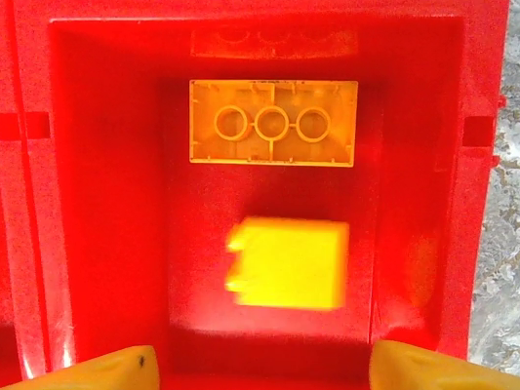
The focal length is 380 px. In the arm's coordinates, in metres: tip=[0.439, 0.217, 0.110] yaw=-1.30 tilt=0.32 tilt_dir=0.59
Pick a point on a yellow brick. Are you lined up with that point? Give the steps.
Yellow brick: at (288, 263)
Spot straight below the gripper: (279, 288)
Gap right in the picture: about 0.004 m
Gap up in the picture: about 0.009 m
Picture right, in the arm's axes = (cos(yaw), sin(yaw)) = (cos(-1.30), sin(-1.30)) = (0.267, -0.964)
Picture up, in the arm's axes = (-sin(yaw), cos(yaw)) = (0.964, 0.267)
Move = gap right * picture right + gap up * picture up = 0.004 * (0.267, -0.964) + 0.009 * (0.964, 0.267) = (0.010, -0.001) m
Goal = tip + move = (0.439, 0.217) + (0.010, -0.001) = (0.449, 0.216) m
Distance to move = sqrt(0.010^2 + (-0.001)^2) = 0.010 m
Lined up (within 0.02 m)? 0.010 < 0.02, so yes
